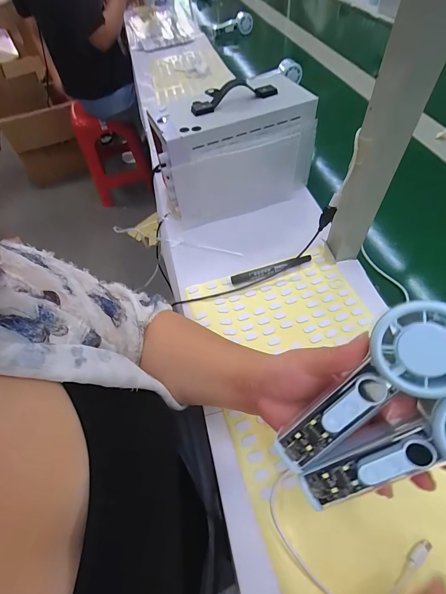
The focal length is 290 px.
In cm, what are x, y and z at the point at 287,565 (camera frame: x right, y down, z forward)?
(6.0, 25.3, 27.6)

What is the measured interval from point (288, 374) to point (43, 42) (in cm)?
226.3

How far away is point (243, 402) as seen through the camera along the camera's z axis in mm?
282

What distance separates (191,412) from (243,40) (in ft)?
4.823

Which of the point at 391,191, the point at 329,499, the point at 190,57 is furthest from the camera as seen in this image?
the point at 190,57

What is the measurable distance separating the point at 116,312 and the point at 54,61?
203.8 centimetres

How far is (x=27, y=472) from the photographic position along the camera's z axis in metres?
0.176

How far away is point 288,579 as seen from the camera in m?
0.270

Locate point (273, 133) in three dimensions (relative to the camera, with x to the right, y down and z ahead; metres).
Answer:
(0.084, -0.273, 0.489)

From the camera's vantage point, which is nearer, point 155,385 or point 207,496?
point 155,385

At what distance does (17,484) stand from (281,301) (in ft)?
1.154

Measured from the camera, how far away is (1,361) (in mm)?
174

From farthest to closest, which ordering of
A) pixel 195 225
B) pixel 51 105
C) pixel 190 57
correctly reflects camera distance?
pixel 51 105
pixel 190 57
pixel 195 225

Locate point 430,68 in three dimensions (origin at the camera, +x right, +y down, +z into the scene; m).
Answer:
(0.186, -0.205, 0.263)

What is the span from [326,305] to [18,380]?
0.369 meters

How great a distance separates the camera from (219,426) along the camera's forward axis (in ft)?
1.136

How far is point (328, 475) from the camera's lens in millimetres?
217

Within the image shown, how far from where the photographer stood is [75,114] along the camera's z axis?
1.522 m

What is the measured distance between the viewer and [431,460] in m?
0.189

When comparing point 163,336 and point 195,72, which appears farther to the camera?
point 195,72

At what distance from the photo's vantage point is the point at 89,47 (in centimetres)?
145.4

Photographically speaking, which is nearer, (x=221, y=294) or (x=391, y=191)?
(x=221, y=294)

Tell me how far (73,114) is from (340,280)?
5.577 feet
